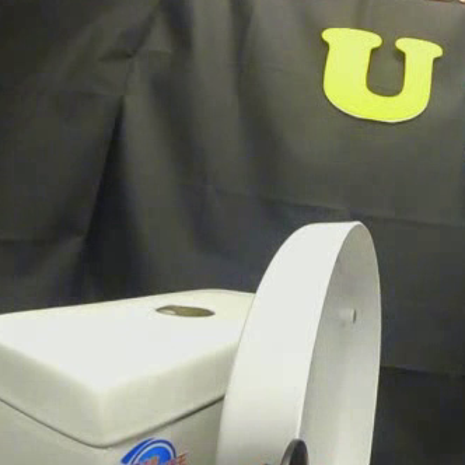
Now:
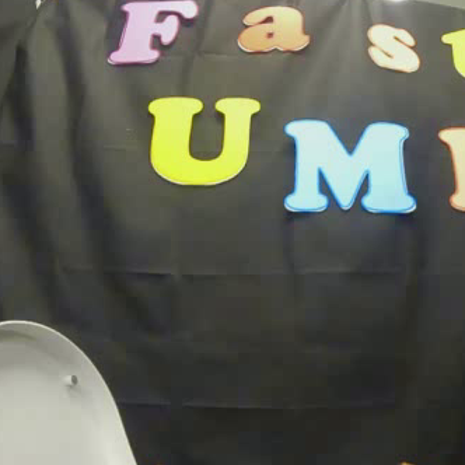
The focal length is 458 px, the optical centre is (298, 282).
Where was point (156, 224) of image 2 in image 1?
[325, 156]
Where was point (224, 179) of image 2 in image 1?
[404, 119]
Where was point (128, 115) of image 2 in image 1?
[298, 39]
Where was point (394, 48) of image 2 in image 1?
out of view
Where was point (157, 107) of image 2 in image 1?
[332, 35]
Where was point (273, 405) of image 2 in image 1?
[429, 367]
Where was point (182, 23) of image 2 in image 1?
out of view
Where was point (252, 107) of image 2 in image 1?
[434, 51]
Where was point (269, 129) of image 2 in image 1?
[451, 76]
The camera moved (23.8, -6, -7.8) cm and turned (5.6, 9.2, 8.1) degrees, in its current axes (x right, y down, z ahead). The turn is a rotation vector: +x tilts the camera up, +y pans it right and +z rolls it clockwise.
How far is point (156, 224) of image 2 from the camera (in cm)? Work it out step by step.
Same point in image 1: (325, 156)
Lens distortion: too large to triangulate
Estimated depth ≈ 117.8 cm
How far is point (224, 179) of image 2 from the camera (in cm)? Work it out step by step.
Same point in image 1: (404, 119)
Lens distortion: too large to triangulate
Estimated depth ≈ 121.9 cm
